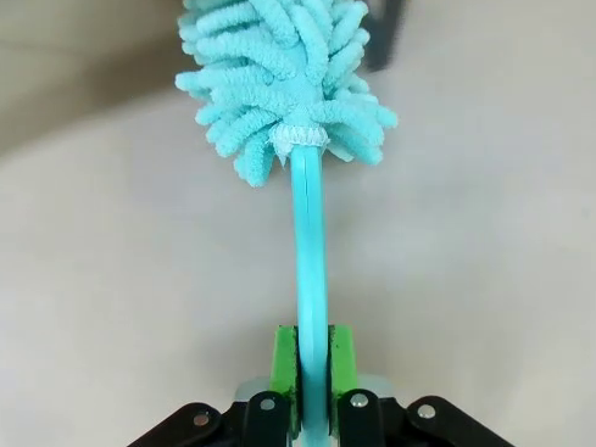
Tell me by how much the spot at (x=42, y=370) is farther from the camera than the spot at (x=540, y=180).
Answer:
50 mm
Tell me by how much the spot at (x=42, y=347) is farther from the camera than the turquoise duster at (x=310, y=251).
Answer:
115 mm
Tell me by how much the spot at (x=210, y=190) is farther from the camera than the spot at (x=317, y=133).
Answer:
95 mm
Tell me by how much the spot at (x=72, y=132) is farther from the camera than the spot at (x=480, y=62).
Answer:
43 mm
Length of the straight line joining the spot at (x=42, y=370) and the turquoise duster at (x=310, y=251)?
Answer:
226 mm
